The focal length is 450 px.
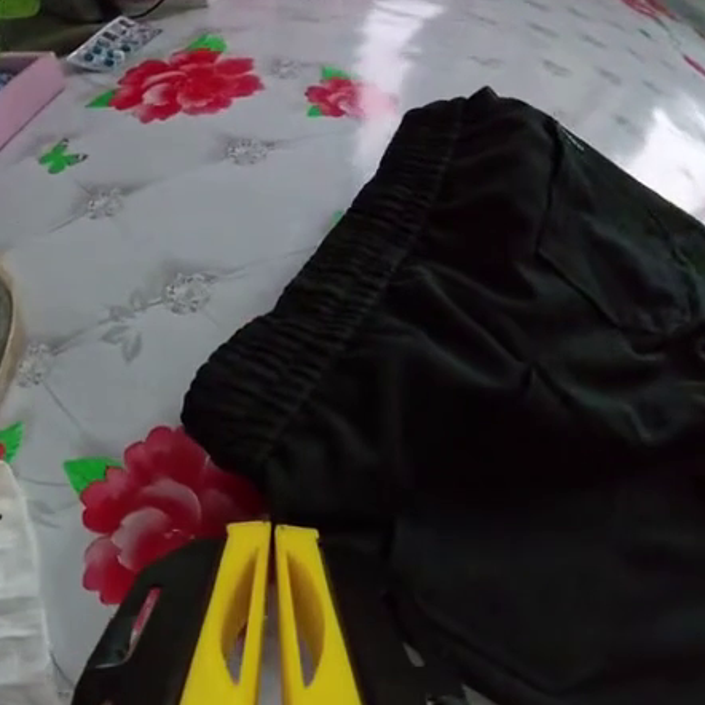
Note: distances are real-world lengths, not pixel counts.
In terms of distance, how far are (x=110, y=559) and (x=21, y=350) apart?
0.14 m

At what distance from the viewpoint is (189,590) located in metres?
0.08

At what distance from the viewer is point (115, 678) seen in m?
0.06

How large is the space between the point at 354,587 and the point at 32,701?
7.81 inches

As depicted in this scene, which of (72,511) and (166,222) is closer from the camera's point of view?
(72,511)

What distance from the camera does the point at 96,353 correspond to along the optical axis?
0.769ft

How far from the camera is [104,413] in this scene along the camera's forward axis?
22.0 centimetres

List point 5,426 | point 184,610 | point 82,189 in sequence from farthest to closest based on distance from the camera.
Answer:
point 82,189
point 5,426
point 184,610

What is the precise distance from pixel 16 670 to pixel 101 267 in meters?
0.24

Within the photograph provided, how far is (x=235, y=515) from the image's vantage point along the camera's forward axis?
203 millimetres

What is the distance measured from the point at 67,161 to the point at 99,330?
0.17 m

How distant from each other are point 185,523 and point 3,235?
25.3 cm

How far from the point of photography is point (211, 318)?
25.1 cm

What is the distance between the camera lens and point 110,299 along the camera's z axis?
25.1 centimetres

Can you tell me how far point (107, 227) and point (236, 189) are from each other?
8.7cm

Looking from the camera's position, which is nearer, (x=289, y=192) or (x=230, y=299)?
(x=230, y=299)

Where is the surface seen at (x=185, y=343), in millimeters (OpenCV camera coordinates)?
(-90, -8, 243)

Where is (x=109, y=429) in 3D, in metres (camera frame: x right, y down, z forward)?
(-0.129, 0.034, 0.216)

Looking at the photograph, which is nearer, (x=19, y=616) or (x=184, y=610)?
(x=184, y=610)

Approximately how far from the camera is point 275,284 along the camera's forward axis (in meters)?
0.27

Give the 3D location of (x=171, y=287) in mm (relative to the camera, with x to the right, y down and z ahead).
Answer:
(-103, -43, 258)

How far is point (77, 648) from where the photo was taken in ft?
0.51

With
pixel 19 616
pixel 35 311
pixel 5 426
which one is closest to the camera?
pixel 19 616
